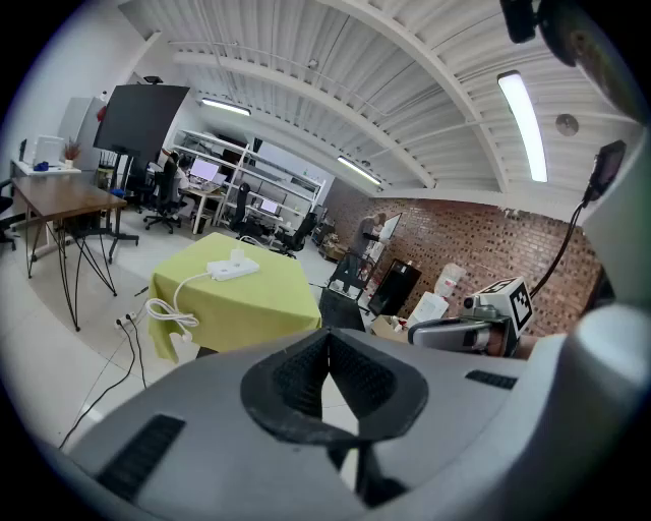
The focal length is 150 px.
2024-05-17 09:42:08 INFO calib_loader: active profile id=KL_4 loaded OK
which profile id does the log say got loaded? KL_4
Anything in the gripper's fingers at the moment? No, there's nothing visible between the fingers.
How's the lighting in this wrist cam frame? The room is brightly lit by ceiling strip lights, with dark vignetting at the corners from the fisheye lens.
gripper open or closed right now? It looks partly open, with a gap between the two black fingers that narrows toward the far end.
Of point (357, 281) and the strip at pixel (233, 268), which is a longer way from the camera? Reply in plain English. Point (357, 281) is the farther one.
